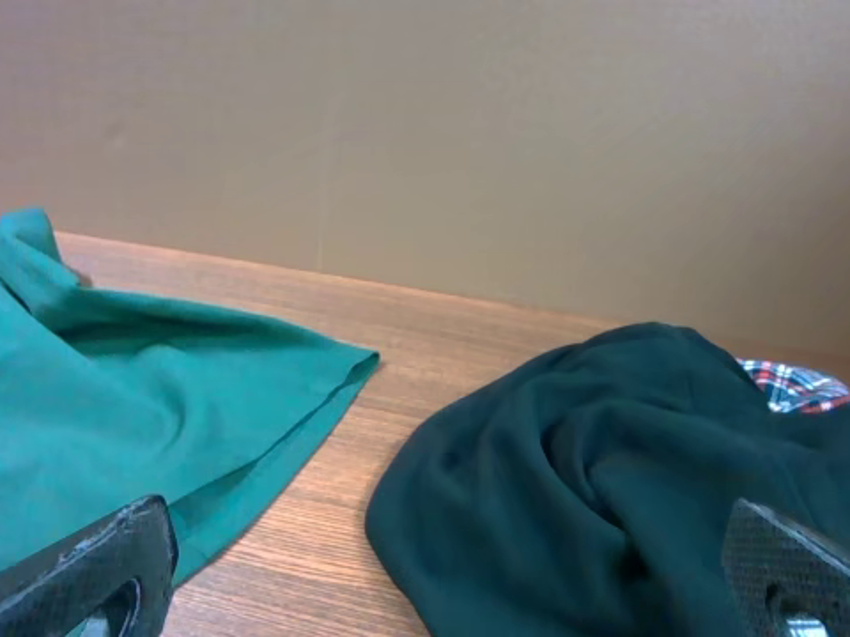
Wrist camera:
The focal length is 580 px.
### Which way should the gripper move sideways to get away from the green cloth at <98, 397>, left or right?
right

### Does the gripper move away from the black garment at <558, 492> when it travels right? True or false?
false

